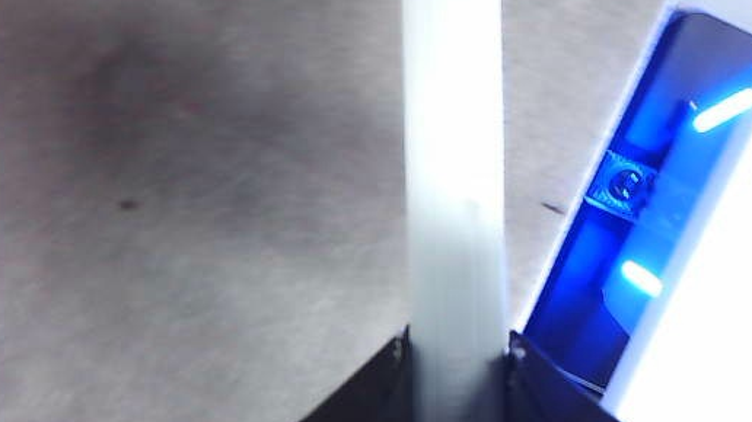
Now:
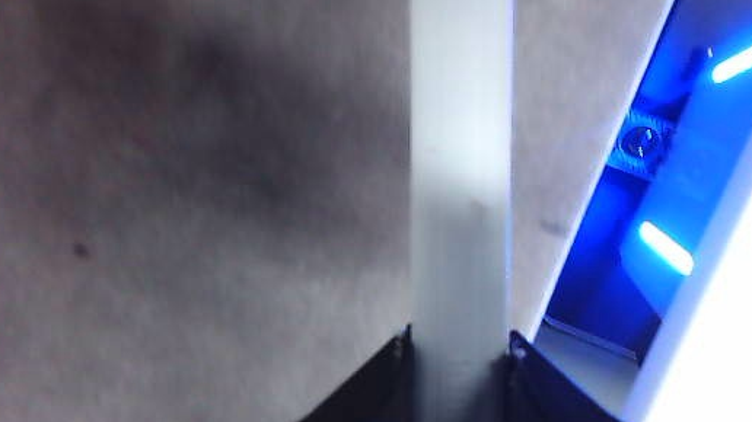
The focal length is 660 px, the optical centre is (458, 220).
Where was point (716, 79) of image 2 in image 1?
[697, 128]
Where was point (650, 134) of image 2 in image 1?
[635, 177]
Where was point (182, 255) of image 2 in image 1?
[216, 214]
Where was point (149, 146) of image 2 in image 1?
[194, 113]
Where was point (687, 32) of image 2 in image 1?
[673, 85]
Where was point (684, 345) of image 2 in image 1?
[665, 318]
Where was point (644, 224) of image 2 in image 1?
[626, 263]
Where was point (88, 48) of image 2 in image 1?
[148, 24]
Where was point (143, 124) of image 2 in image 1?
[191, 93]
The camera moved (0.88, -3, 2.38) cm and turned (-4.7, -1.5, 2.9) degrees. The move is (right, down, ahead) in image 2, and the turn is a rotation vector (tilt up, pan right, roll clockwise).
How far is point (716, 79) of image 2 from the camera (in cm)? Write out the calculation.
Match in image 1: (697, 128)
Lens distortion: small
Without the rotation = (697, 128) rotated by (4.7, 1.5, -2.9) degrees = (714, 58)
Shift in y = 58 − 79 = -21 px
Pixels from centre = 58 − 220 = -162 px
Depth = (focal length × move down − pixels from centre × move ahead) / shift = (660 × (-3) − (-162) × 2.38) / (-21) = (-1980 − (-385.56)) / (-21) = -1594.44 / (-21) = 75.9 cm
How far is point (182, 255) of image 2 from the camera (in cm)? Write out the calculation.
Match in image 1: (216, 214)
Lens distortion: small
Without the rotation = (216, 214) rotated by (4.7, 1.5, -2.9) degrees = (233, 172)
Shift in y = 172 − 255 = -83 px
Pixels from centre = 172 − 220 = -48 px
Depth = (focal length × move down − pixels from centre × move ahead) / shift = (660 × (-3) − (-48) × 2.38) / (-83) = (-1980 − (-114.24)) / (-83) = -1865.76 / (-83) = 22.5 cm
